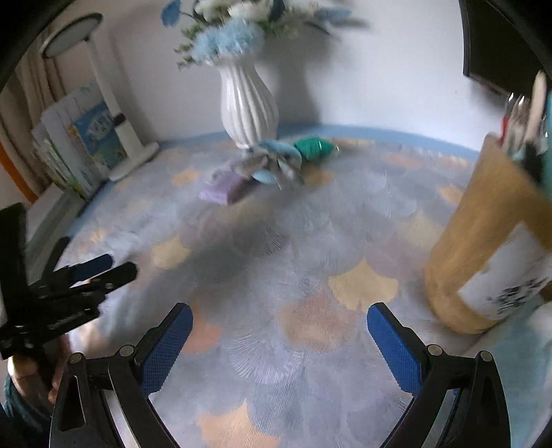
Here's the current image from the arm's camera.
Q1. Which lies at the greater depth: the soft toys at [276, 162] or the white vase at [246, 110]?
A1. white vase

Q2. Pixel [172, 194] — depth in centimeters? Digits only.
A2. 27.5

Q3. How far from the camera would you say pixel [236, 400] is in centimeters? Digits only.
A3. 11.3

Q4. Farther one, pixel [337, 119] or pixel [407, 331]?
A4. pixel [337, 119]

Q5. I'd like the distance from the camera to pixel [247, 134]. [centimeters] Digits only.
A5. 30.2

Q6. How far from the camera would you say pixel [362, 125] is in centimeters? Digits only.
A6. 34.6

Q7. Need depth of pixel [318, 100] from the camera. [centimeters] Digits only.
A7. 33.0

